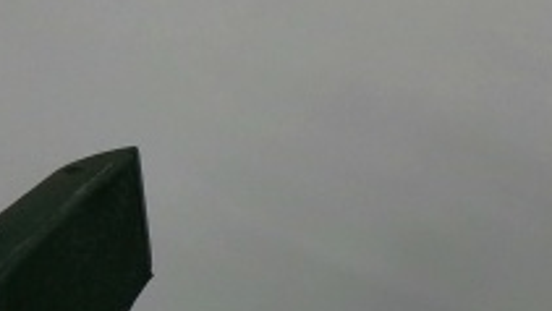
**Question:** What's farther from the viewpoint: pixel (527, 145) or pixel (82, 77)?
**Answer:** pixel (82, 77)

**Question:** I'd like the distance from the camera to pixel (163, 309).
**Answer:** 15.6 cm

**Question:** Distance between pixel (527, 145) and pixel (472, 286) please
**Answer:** 5.8 cm

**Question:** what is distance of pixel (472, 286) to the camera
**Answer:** 15.4 cm

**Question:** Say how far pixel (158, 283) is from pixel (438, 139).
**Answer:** 9.8 cm

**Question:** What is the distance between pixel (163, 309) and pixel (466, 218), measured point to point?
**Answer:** 9.0 cm

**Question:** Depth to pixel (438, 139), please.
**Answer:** 18.6 cm

